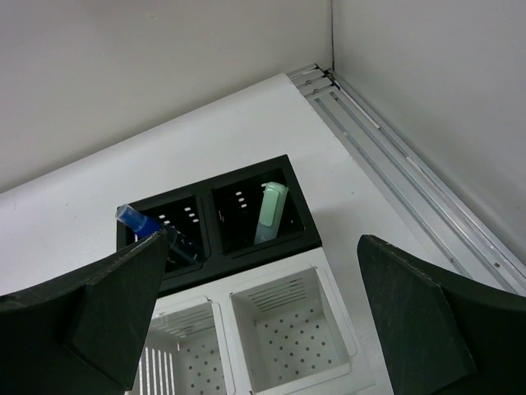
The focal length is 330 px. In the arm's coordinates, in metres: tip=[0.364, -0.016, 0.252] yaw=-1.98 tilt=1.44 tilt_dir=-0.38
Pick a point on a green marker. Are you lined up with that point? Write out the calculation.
Green marker: pixel (270, 210)
Spot straight below the gripper: (299, 333)
Error right in the image ≈ -0.017 m
Error up in the image ≈ 0.104 m
Image right, in the arm's axes = (cos(yaw), sin(yaw)) = (cos(-1.98), sin(-1.98)) = (-0.398, -0.917)
Image up, in the arm's axes = (-sin(yaw), cos(yaw)) = (0.917, -0.398)
Move = error right · image right + error up · image up = -0.017 · (-0.398, -0.917) + 0.104 · (0.917, -0.398) = (0.102, -0.026) m
Goal = tip + move = (0.364, -0.016) + (0.102, -0.026) = (0.466, -0.042) m
Distance to move = √(0.102² + (-0.026)²) = 0.105 m
Lined up (within 0.02 m)? 0.105 ≥ 0.02, so no
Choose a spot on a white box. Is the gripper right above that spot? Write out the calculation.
White box: pixel (224, 307)
Spot straight below the gripper: (299, 333)
Error right in the image ≈ -0.051 m
Error up in the image ≈ 0.003 m
Image right, in the arm's axes = (cos(yaw), sin(yaw)) = (cos(-1.98), sin(-1.98)) = (-0.398, -0.917)
Image up, in the arm's axes = (-sin(yaw), cos(yaw)) = (0.917, -0.398)
Move = error right · image right + error up · image up = -0.051 · (-0.398, -0.917) + 0.003 · (0.917, -0.398) = (0.023, 0.046) m
Goal = tip + move = (0.364, -0.016) + (0.023, 0.046) = (0.387, 0.030) m
Distance to move = √(0.023² + 0.046²) = 0.051 m
Lined up (within 0.02 m)? 0.051 ≥ 0.02, so no
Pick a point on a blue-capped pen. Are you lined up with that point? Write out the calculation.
Blue-capped pen: pixel (145, 225)
Spot straight below the gripper: (299, 333)
Error right in the image ≈ -0.138 m
Error up in the image ≈ 0.085 m
Image right, in the arm's axes = (cos(yaw), sin(yaw)) = (cos(-1.98), sin(-1.98)) = (-0.398, -0.917)
Image up, in the arm's axes = (-sin(yaw), cos(yaw)) = (0.917, -0.398)
Move = error right · image right + error up · image up = -0.138 · (-0.398, -0.917) + 0.085 · (0.917, -0.398) = (0.133, 0.093) m
Goal = tip + move = (0.364, -0.016) + (0.133, 0.093) = (0.497, 0.077) m
Distance to move = √(0.133² + 0.093²) = 0.162 m
Lined up (within 0.02 m)? 0.162 ≥ 0.02, so no
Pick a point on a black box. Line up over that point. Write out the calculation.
Black box: pixel (246, 256)
Spot straight below the gripper: (299, 333)
Error right in the image ≈ -0.035 m
Error up in the image ≈ 0.046 m
Image right, in the arm's axes = (cos(yaw), sin(yaw)) = (cos(-1.98), sin(-1.98)) = (-0.398, -0.917)
Image up, in the arm's axes = (-sin(yaw), cos(yaw)) = (0.917, -0.398)
Move = error right · image right + error up · image up = -0.035 · (-0.398, -0.917) + 0.046 · (0.917, -0.398) = (0.056, 0.014) m
Goal = tip + move = (0.364, -0.016) + (0.056, 0.014) = (0.420, -0.002) m
Distance to move = √(0.056² + 0.014²) = 0.058 m
Lined up before the move (within 0.02 m)? 0.058 ≥ 0.02, so no
